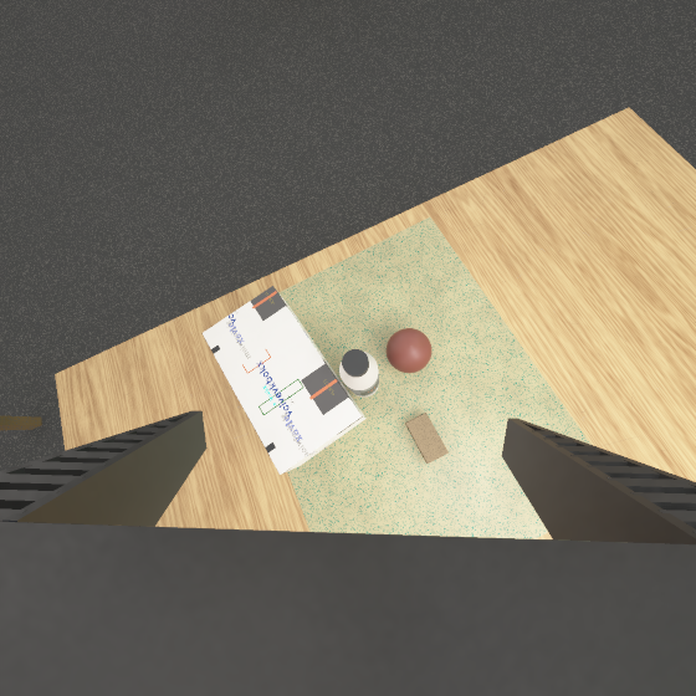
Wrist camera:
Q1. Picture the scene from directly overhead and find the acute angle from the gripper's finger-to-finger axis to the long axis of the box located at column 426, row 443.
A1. 62 deg

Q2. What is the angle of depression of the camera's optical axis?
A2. 73 deg

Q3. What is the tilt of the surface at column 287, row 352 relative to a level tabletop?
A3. 0 deg

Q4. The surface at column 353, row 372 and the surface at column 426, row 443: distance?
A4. 17.6 centimetres

